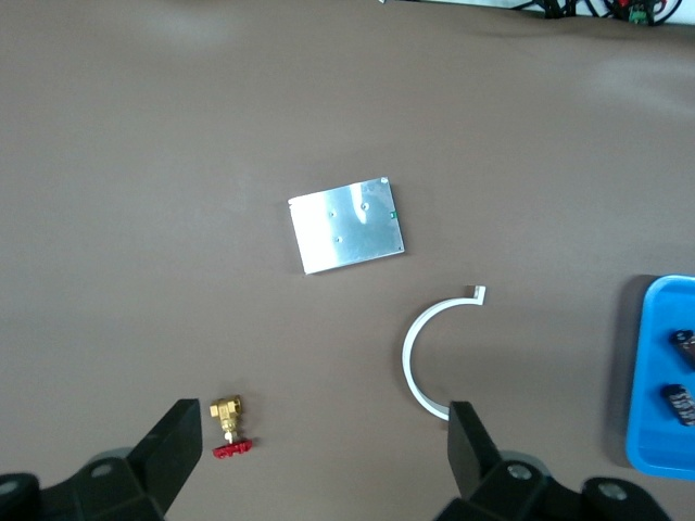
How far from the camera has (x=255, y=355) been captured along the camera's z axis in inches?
22.86

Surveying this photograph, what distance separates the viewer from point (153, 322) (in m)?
0.582

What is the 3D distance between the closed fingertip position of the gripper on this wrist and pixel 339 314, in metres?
0.413

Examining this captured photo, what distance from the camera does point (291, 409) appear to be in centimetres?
58.1

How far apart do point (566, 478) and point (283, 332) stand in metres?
0.437

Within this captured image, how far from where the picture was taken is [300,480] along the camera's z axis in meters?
0.582

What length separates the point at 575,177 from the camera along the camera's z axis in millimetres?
567

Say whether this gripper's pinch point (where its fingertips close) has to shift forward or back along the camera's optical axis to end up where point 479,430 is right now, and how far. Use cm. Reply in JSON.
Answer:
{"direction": "back", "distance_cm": 3.6}

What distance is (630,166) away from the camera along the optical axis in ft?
1.852

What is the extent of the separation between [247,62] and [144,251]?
11.65 inches

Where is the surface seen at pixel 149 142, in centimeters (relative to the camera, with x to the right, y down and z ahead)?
(-27.9, -16.9, 57.8)

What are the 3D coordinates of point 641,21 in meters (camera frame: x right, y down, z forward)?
(0.389, -0.327, 0.561)

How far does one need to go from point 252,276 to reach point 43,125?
35.9cm

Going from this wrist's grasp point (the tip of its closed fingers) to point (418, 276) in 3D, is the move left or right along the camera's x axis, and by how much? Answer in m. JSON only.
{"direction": "right", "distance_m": 0.102}

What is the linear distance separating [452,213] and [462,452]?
0.469 metres

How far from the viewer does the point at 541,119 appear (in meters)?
0.566

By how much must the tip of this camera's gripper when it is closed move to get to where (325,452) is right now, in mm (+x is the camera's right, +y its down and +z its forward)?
(-25, 197, 416)

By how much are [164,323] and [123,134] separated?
0.884 ft

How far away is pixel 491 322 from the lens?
0.572 m

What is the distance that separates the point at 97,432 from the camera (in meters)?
0.585

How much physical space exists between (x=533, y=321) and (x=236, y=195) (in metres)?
0.441

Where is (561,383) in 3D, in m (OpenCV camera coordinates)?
(0.288, 0.162, 0.572)
